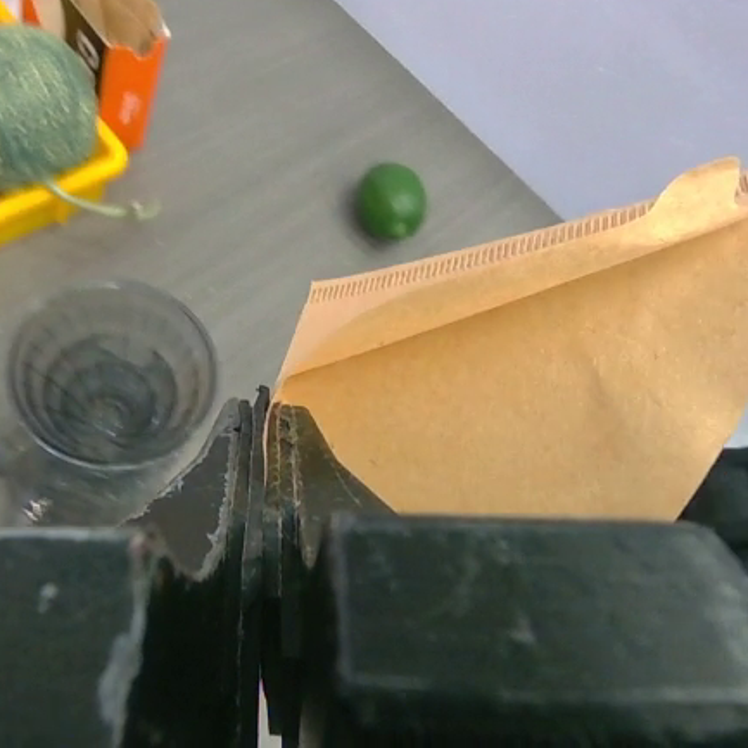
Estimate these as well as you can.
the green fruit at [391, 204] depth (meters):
0.631
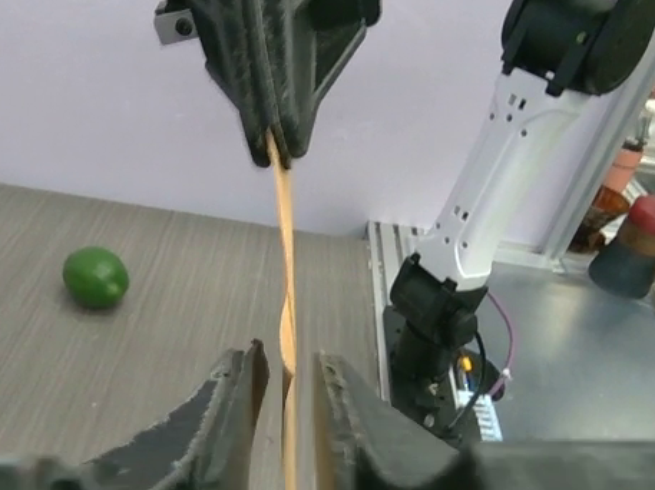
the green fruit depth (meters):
0.624
